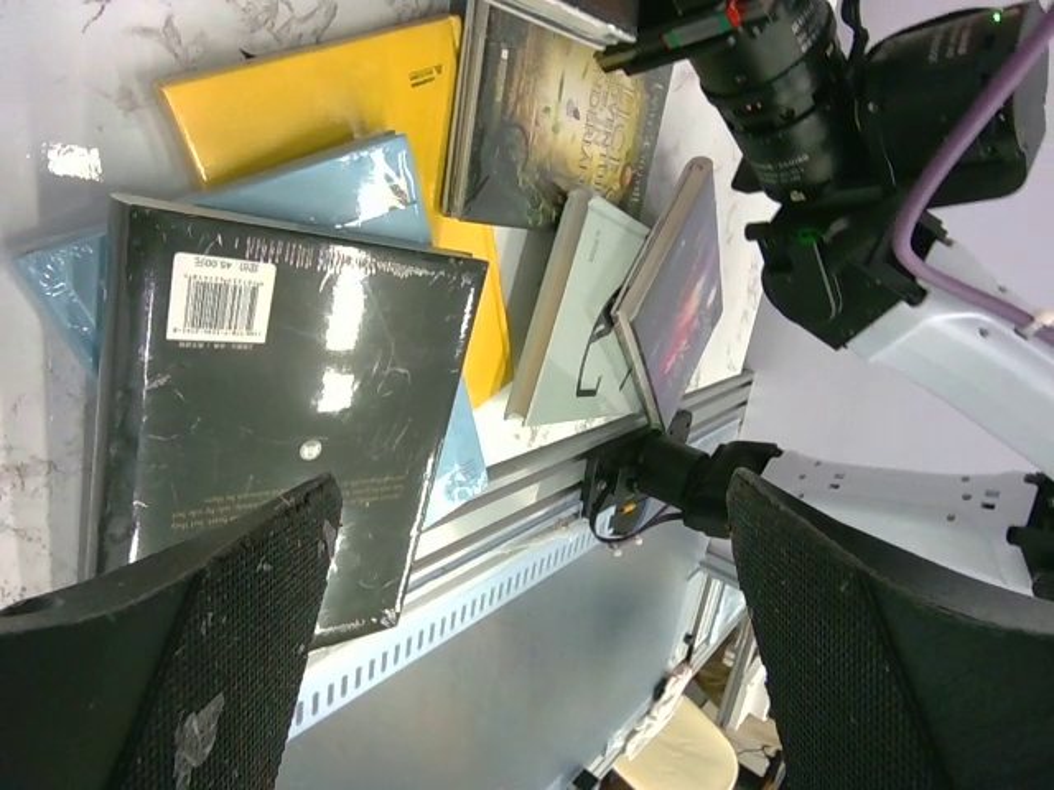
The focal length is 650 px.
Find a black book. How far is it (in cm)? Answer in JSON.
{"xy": [280, 354], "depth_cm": 25.6}
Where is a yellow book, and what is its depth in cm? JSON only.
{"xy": [254, 116], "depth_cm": 24.9}
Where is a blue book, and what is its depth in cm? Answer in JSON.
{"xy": [356, 188], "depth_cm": 26.9}
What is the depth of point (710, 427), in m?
0.822
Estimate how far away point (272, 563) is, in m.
0.110
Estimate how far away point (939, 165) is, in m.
0.258
